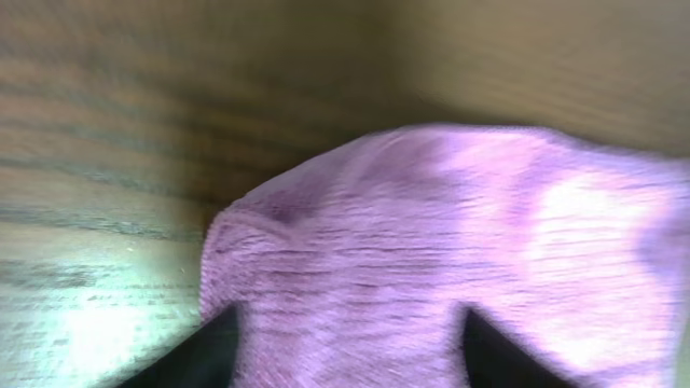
The purple cloth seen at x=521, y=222 is located 12.9 centimetres from the end effector's fingertips.
